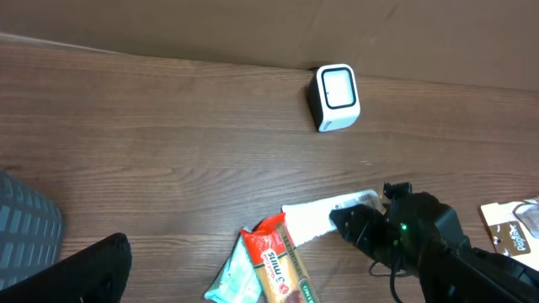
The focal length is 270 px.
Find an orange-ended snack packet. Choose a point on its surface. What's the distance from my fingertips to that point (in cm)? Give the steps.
Where the fingertips would meet: at (268, 249), depth ≈ 9.5 cm
Orange-ended snack packet: at (275, 260), depth ≈ 45.4 cm
Forward = object depth − fingertip depth = 45.4 − 9.5 = 35.9 cm
Right of the fingertips ≈ 0.8 cm
Down from the fingertips ≈ 14.6 cm
Total distance = √(forward² + right² + down²) = √(35.9² + 0.8² + 14.6²) = 38.8 cm
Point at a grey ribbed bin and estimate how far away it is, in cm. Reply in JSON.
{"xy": [30, 215], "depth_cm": 35.2}
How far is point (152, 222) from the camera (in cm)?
48.4
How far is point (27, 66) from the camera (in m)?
0.537
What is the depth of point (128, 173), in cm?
50.4
